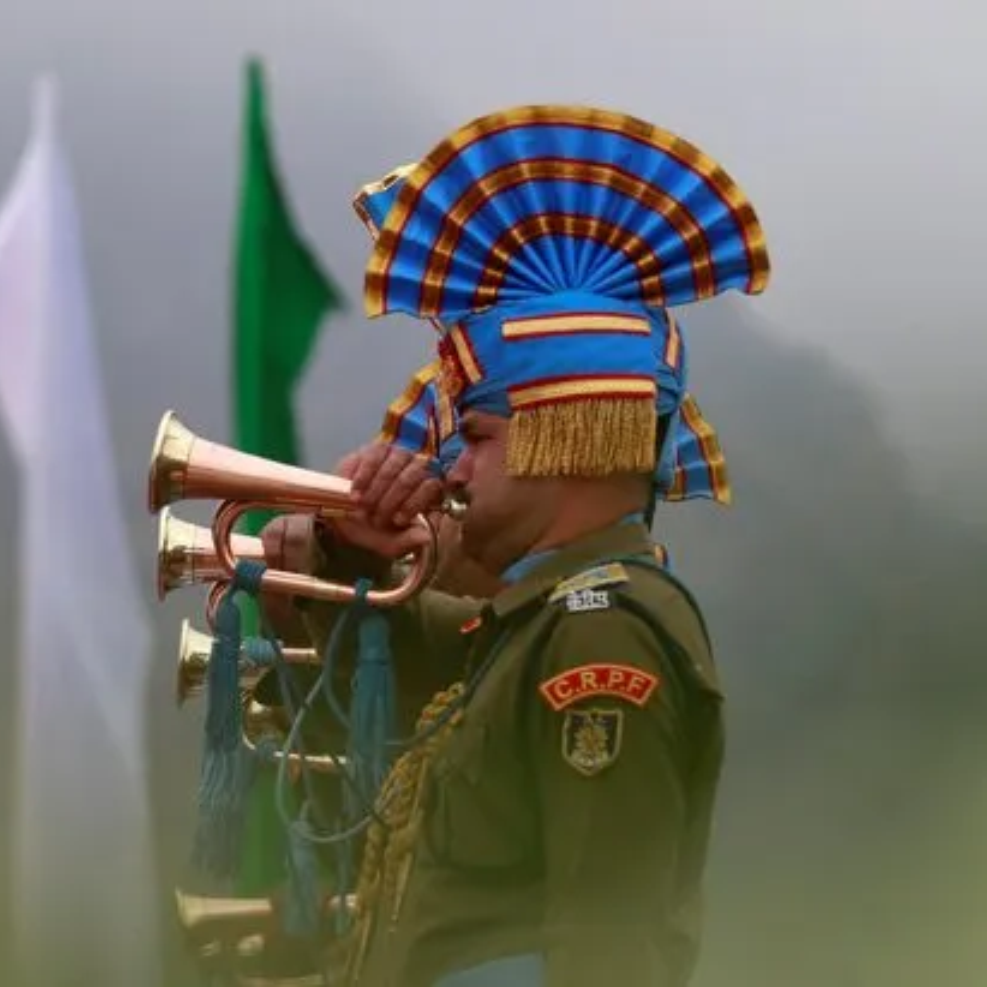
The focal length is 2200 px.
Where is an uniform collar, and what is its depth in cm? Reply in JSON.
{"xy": [570, 563], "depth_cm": 193.6}
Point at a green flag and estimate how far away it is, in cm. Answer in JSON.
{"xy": [270, 383], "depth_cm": 268.7}
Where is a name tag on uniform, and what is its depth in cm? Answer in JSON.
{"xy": [599, 685], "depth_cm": 185.3}
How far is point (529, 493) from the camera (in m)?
1.946
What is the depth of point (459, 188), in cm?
193.4
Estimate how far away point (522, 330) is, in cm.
190.4
